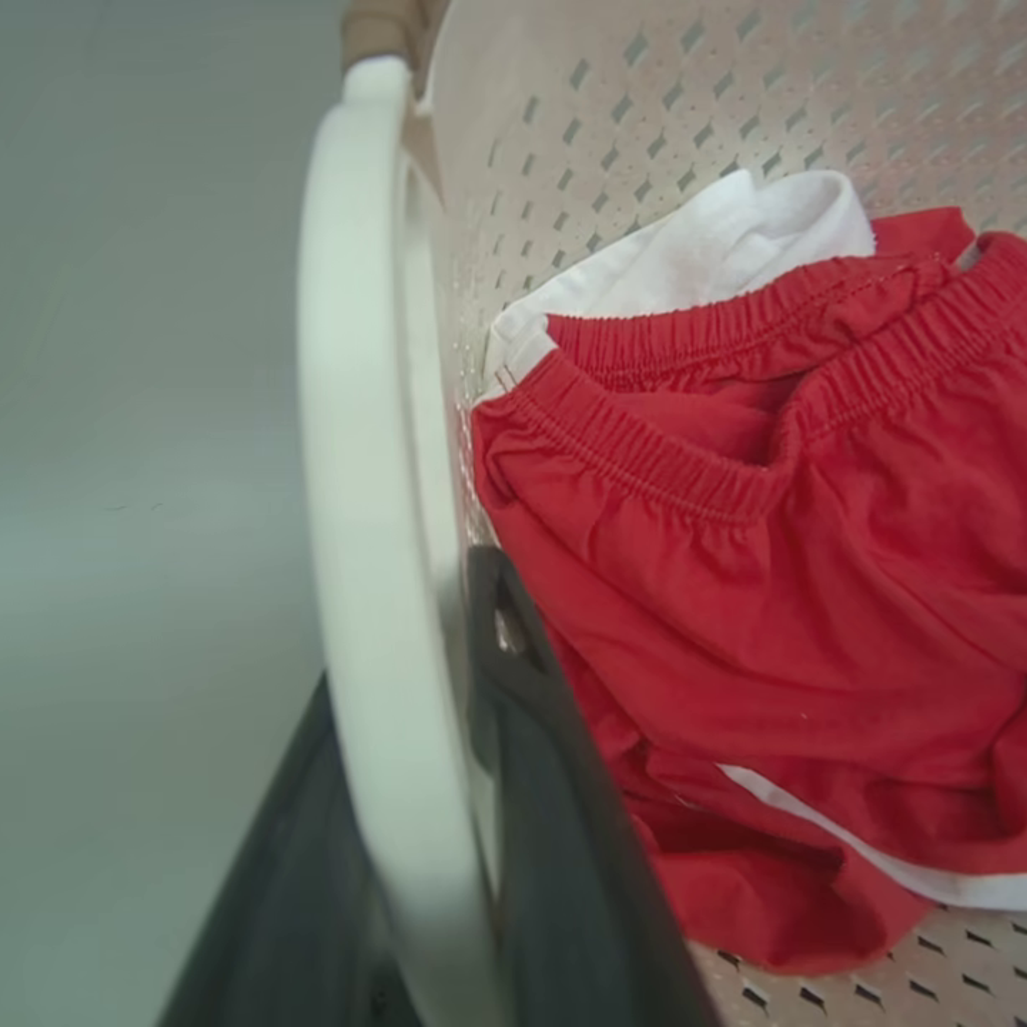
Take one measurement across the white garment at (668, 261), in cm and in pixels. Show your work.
Physical size ≈ 9.9 cm
Endpoints: (492, 328), (854, 192)
Apparent size = √((854 - 492)² + (328 - 192)²) = 387 px
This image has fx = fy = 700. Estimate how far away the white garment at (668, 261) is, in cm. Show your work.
Depth = focal length · physical size / apparent size = 700 · 9.9 / 387 = 17.9 cm
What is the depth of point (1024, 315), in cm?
15.7
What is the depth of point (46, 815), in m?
0.310
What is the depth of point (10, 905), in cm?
30.6
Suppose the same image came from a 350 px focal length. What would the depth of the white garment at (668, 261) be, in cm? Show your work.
Depth = focal length · physical size / apparent size = 350 · 9.9 / 387 = 9.0 cm
